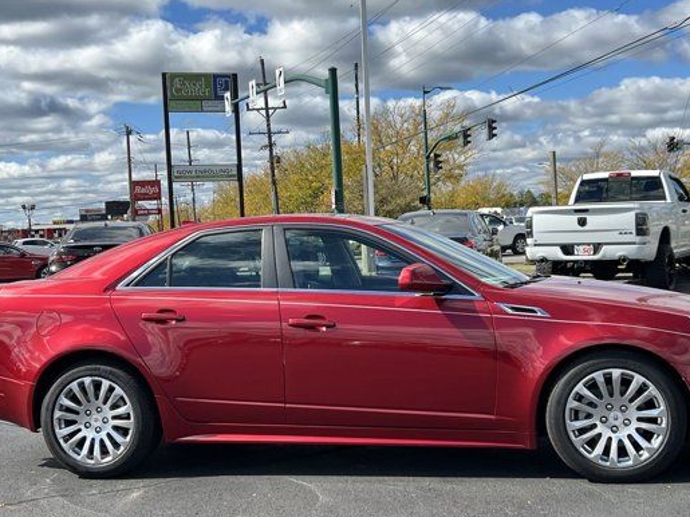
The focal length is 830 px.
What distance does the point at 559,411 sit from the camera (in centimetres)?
446

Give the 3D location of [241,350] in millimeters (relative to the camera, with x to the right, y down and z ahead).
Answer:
(-589, 524, 4786)

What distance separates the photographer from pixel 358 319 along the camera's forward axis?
184 inches

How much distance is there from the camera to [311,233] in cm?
502

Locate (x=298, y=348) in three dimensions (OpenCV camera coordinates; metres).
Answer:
(-0.26, 0.51, 4.72)

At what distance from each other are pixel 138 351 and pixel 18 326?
0.84 meters

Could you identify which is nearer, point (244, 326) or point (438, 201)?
point (244, 326)

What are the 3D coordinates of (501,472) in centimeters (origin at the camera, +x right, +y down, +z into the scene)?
(91, 124, 482)

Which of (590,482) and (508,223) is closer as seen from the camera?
(590,482)

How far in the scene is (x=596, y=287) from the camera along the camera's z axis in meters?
4.92

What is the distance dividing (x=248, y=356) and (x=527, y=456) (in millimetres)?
1837

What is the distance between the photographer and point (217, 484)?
4.82 metres

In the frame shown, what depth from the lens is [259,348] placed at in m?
4.76

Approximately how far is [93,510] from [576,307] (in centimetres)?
280

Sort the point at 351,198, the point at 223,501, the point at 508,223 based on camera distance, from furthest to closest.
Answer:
the point at 351,198 → the point at 508,223 → the point at 223,501

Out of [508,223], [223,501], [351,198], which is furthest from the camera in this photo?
[351,198]

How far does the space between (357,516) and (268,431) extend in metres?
0.88

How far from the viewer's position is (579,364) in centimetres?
446

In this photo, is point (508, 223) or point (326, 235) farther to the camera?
point (508, 223)

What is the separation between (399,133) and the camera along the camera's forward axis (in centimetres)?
5512

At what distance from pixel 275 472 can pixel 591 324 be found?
6.74 feet

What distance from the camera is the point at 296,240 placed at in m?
5.03

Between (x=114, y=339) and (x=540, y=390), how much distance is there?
2.46 meters
